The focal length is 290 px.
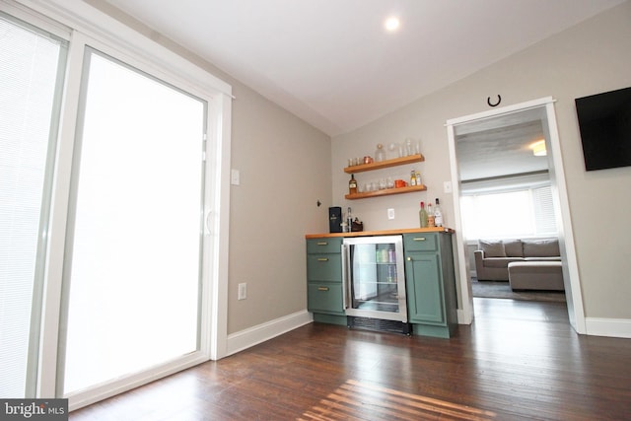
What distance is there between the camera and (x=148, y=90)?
6.30 feet

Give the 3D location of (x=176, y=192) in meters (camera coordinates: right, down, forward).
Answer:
(-0.98, -0.13, 2.04)

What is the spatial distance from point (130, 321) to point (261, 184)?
1.42m

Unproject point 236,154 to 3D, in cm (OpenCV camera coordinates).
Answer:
(-66, -47, 238)

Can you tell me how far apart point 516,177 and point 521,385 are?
6313mm

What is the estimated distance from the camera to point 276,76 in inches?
98.7

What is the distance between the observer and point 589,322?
234 cm

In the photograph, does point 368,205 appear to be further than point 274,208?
Yes

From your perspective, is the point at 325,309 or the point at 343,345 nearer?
the point at 343,345

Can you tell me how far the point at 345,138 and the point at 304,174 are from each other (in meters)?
0.88

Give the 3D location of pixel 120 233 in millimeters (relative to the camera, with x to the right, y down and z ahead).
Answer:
(-1166, 136, 1718)

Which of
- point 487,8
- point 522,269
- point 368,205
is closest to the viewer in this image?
point 487,8

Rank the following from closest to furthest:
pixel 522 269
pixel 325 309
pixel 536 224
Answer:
pixel 325 309, pixel 522 269, pixel 536 224

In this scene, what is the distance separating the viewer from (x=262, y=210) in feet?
8.55

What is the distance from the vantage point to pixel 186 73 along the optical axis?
2.06 meters

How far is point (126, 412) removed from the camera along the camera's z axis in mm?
1392

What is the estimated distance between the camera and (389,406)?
1364 millimetres

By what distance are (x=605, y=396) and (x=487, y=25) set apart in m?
2.61

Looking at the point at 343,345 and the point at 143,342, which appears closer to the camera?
the point at 143,342

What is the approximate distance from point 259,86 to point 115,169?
143cm

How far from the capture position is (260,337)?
2438mm

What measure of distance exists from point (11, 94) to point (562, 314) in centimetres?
471

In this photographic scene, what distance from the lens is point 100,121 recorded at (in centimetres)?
166
